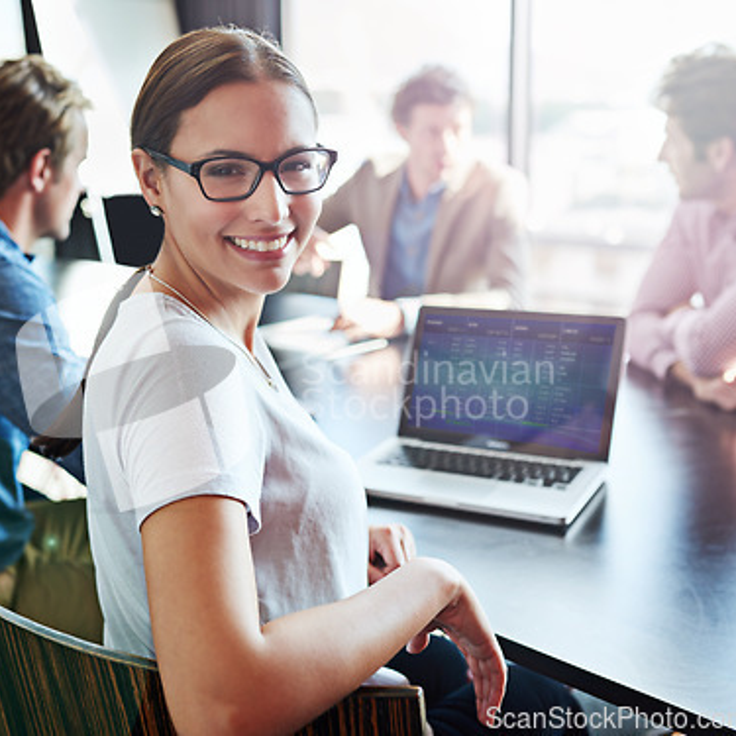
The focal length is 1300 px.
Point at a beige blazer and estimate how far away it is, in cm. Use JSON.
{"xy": [458, 226], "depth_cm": 307.0}
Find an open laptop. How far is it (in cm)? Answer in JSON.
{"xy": [503, 413], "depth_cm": 179.3}
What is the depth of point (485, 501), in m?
1.649
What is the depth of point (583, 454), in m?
1.756
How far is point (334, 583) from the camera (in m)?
1.405
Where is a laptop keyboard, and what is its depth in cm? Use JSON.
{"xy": [483, 466], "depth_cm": 173.7}
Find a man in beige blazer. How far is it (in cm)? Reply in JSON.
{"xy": [432, 212], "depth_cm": 312.3}
